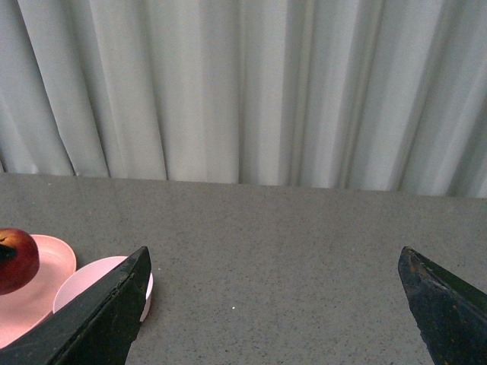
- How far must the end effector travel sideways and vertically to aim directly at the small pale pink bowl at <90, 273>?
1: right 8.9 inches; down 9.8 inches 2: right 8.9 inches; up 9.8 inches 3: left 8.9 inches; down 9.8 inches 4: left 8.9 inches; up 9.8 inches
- 3
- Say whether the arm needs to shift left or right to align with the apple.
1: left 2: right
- 1
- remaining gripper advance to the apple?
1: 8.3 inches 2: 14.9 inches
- 1
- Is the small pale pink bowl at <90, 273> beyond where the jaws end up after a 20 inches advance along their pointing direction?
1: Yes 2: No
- 2
